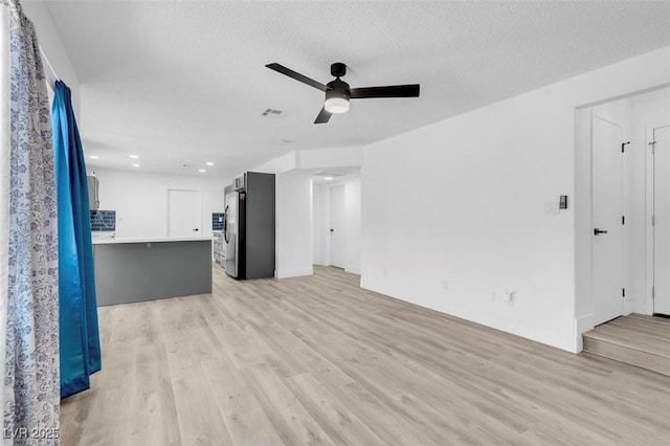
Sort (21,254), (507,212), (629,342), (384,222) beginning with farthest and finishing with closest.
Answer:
(384,222)
(507,212)
(629,342)
(21,254)

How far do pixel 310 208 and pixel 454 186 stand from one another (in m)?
3.58

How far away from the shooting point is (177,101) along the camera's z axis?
133 inches

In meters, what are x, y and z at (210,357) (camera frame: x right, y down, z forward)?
(-1.09, 1.18, 2.69)

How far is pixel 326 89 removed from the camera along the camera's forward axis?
244cm

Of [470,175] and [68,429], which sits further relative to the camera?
[470,175]

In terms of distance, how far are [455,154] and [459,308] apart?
6.25ft

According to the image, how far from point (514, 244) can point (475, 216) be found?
0.54 m

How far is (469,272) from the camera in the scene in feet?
12.0

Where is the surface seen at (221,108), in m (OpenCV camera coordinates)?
(-1.32, -1.34, 3.59)

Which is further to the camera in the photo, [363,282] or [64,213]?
[363,282]

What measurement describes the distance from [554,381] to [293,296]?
11.2ft

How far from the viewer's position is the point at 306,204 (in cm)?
674

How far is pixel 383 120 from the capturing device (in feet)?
13.2

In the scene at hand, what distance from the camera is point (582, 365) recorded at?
253 cm

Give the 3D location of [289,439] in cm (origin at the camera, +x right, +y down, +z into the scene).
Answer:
(-25, 118, 168)

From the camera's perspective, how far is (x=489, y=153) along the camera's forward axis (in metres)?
3.48

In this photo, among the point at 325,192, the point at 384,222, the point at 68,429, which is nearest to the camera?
the point at 68,429

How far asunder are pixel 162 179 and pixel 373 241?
6.42 metres

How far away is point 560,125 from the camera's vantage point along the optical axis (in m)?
2.88

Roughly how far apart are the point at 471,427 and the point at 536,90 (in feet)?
10.0

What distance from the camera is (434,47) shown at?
2.33m

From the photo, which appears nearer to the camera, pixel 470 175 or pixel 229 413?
pixel 229 413
